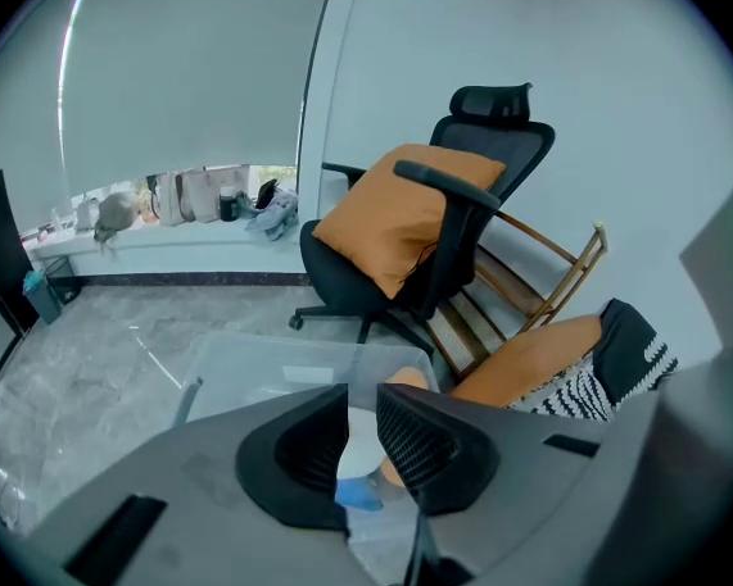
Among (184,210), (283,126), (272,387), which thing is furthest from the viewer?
(283,126)

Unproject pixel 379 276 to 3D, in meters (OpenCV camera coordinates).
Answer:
(0.030, -0.038, 0.442)

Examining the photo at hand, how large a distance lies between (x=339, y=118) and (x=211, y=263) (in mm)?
948

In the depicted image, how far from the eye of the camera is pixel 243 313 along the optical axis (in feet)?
2.820

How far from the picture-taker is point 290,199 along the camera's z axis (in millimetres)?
795

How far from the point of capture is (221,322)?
79.2 centimetres

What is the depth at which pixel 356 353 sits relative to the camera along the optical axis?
20.33 inches

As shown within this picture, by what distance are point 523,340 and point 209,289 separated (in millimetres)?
1334

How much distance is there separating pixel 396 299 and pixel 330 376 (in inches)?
12.30

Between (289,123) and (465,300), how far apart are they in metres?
1.358

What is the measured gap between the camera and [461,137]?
0.575 m

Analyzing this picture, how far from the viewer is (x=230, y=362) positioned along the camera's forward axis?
461mm

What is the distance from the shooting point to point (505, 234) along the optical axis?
88.8cm

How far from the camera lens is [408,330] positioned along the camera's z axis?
0.834 meters

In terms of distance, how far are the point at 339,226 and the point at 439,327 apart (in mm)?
674

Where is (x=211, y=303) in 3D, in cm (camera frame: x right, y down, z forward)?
(-81.8, 5.5, 85.5)

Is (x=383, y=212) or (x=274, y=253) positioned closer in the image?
(x=383, y=212)

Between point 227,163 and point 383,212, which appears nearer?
point 383,212

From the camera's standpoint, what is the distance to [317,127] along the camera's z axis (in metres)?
0.622

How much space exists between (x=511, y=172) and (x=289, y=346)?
800 mm

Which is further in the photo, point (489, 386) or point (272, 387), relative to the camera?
point (272, 387)

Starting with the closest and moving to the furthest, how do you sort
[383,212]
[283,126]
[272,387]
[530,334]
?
[530,334]
[383,212]
[272,387]
[283,126]

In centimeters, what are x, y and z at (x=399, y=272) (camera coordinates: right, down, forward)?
(7.8, -4.8, 44.6)
